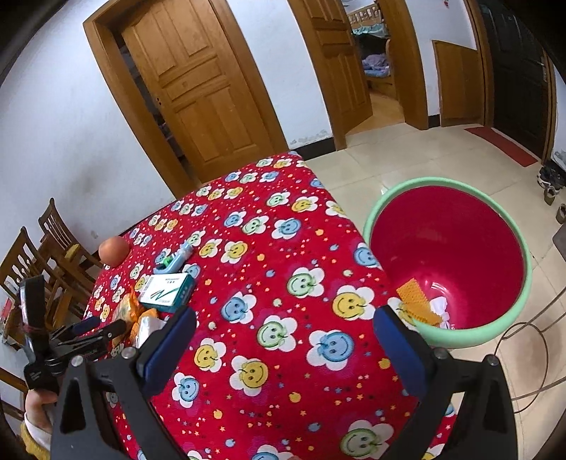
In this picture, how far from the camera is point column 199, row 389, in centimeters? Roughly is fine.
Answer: approximately 16 centimeters
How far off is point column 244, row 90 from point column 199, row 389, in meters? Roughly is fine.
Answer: approximately 1.71 meters
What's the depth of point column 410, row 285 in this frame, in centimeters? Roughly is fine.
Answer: approximately 39 centimeters
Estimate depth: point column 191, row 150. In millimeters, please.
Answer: approximately 1668 millimeters
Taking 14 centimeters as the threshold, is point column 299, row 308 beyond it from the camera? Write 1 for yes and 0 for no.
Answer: 1
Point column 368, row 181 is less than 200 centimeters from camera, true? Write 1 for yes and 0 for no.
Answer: 1
